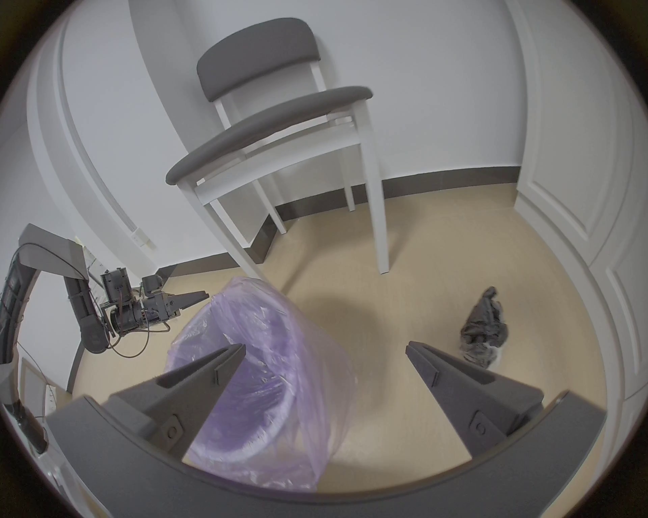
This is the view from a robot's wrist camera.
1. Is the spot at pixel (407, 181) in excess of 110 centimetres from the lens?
no
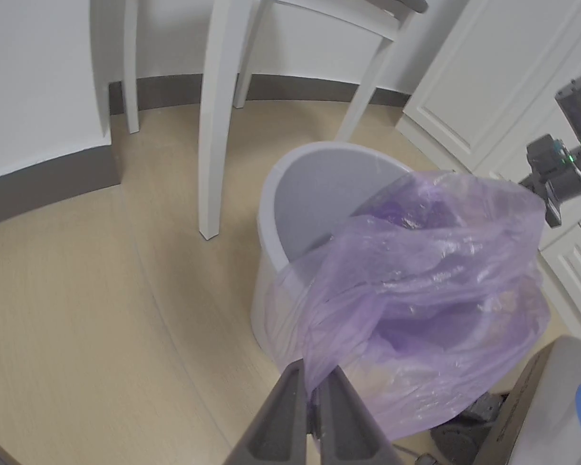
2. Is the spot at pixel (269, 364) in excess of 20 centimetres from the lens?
yes
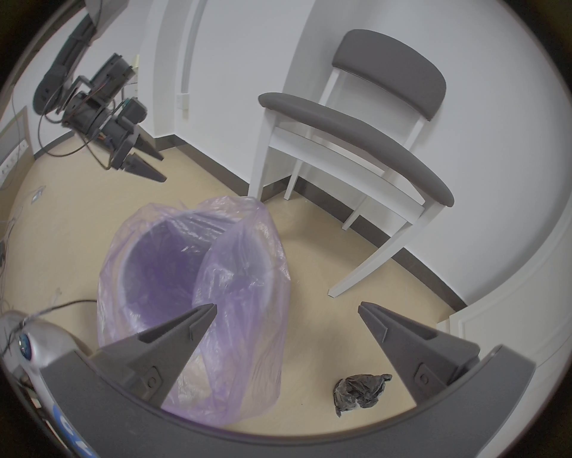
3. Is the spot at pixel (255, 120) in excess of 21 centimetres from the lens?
yes
